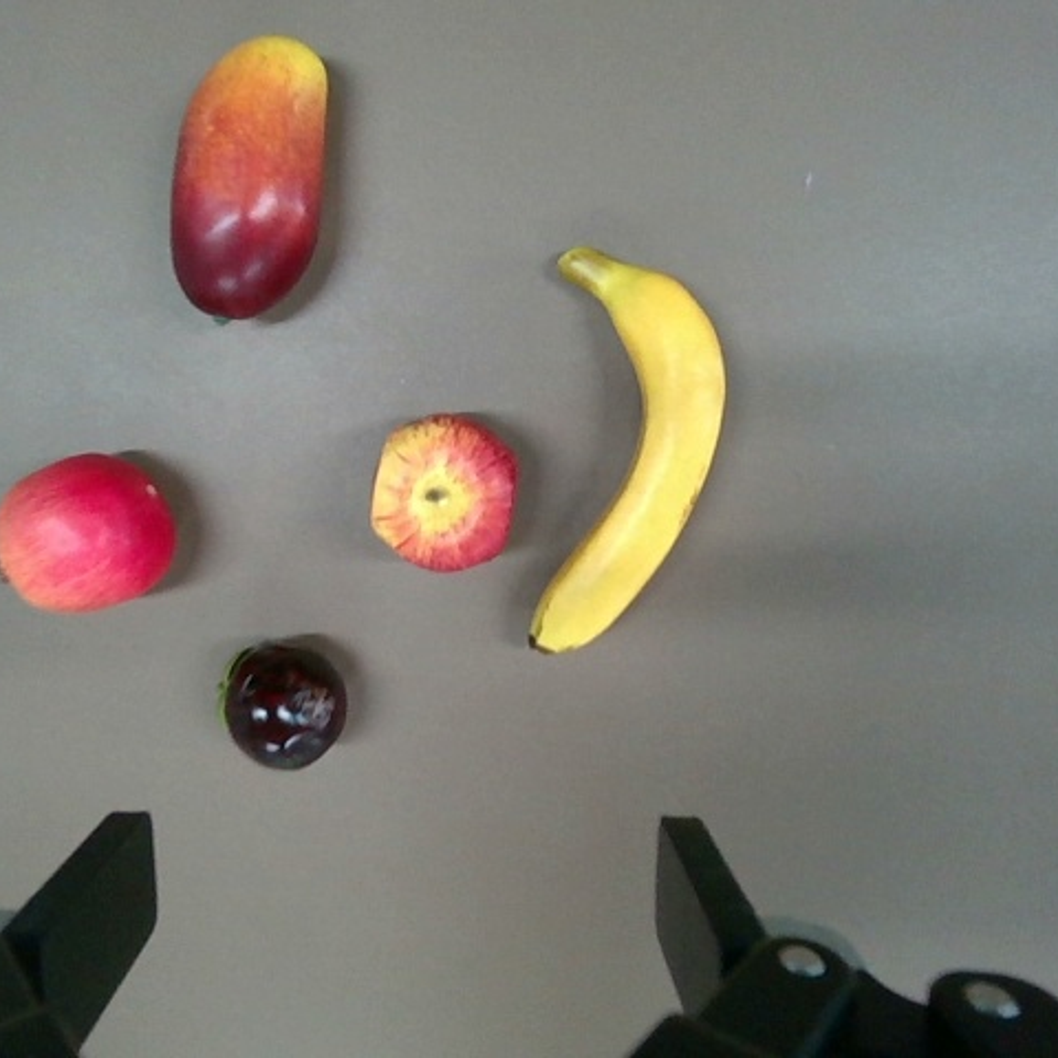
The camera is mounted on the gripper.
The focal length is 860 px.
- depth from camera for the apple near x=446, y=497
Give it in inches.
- From the viewpoint of this photo, the apple near x=446, y=497 is 14 in away.
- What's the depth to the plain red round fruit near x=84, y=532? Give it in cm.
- The depth of the plain red round fruit near x=84, y=532 is 38 cm.
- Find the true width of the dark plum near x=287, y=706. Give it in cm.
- The true width of the dark plum near x=287, y=706 is 6 cm.
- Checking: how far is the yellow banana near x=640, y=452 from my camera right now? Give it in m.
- The distance from the camera to the yellow banana near x=640, y=452 is 0.39 m.
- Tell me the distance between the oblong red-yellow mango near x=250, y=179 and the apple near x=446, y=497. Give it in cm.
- Straight-line distance, the oblong red-yellow mango near x=250, y=179 to the apple near x=446, y=497: 16 cm.
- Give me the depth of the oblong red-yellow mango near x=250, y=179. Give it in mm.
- Relative to the camera, the oblong red-yellow mango near x=250, y=179 sits at a depth of 357 mm.
